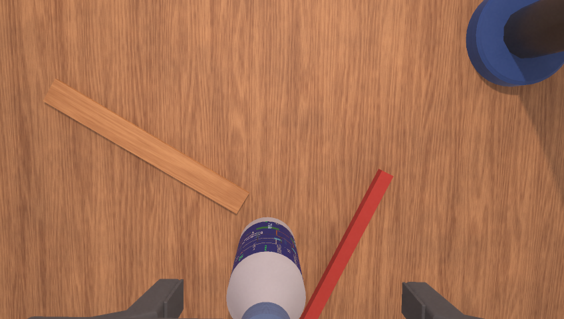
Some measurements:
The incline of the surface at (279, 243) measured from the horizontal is 90 degrees.
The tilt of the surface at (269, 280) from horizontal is 66 degrees.
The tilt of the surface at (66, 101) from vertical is 90 degrees.
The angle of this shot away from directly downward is 7 degrees.
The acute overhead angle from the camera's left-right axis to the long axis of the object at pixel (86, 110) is 32 degrees.
